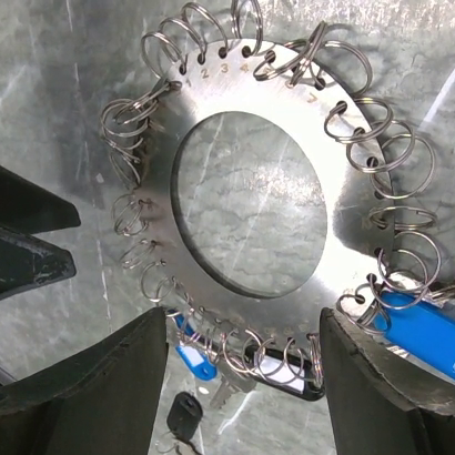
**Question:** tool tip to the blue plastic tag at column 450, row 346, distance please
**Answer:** Close to 8.0 centimeters.

